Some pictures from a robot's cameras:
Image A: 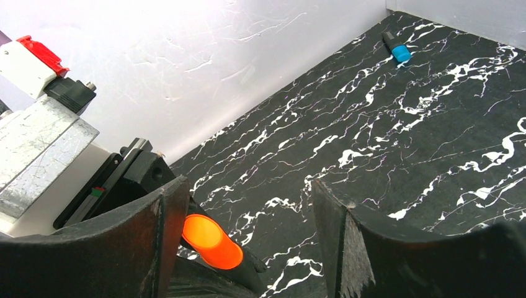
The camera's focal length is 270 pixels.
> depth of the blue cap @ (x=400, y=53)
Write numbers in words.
Fifty-four centimetres.
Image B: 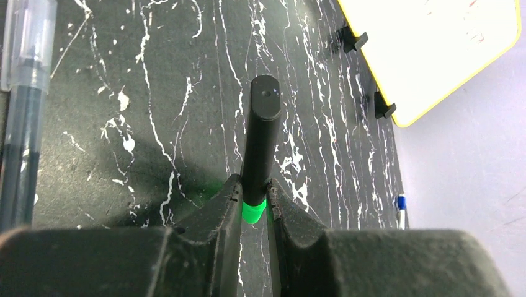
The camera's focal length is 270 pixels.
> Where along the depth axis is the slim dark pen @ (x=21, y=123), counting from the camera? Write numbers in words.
Ten centimetres.
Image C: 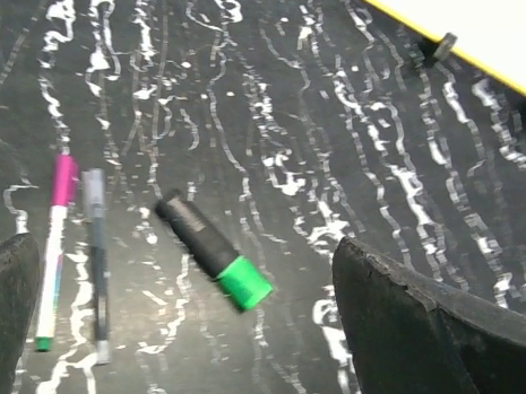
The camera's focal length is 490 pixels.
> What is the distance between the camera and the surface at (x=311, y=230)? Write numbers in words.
Forty-three centimetres.
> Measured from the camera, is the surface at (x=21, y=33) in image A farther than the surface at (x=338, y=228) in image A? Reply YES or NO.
YES.
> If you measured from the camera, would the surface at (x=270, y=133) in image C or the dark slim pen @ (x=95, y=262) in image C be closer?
The dark slim pen @ (x=95, y=262) in image C.
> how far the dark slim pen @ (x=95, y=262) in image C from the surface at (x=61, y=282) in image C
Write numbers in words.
Three centimetres.
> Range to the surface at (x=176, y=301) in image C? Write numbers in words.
Thirty-six centimetres.
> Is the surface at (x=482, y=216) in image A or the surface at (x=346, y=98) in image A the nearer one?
The surface at (x=482, y=216) in image A.
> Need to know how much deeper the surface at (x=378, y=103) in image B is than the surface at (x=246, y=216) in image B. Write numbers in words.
Thirty-five centimetres.
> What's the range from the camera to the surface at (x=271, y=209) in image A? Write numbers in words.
Forty-six centimetres.
